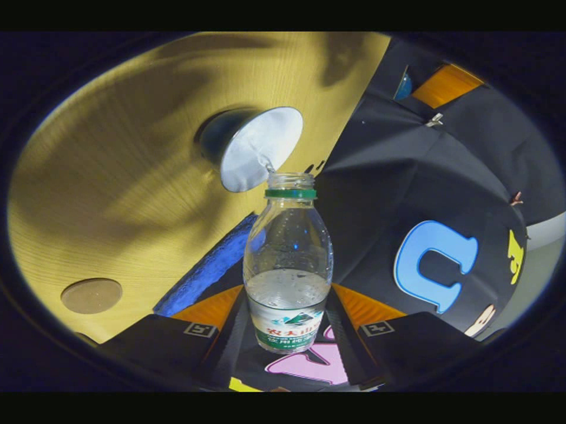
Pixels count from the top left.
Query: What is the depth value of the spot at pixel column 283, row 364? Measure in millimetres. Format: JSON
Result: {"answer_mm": 332}
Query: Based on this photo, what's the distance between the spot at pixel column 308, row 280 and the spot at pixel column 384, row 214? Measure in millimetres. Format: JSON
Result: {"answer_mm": 547}
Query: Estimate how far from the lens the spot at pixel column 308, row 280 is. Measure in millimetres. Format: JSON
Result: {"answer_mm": 106}
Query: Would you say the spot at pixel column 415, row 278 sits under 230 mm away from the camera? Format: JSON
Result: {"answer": false}
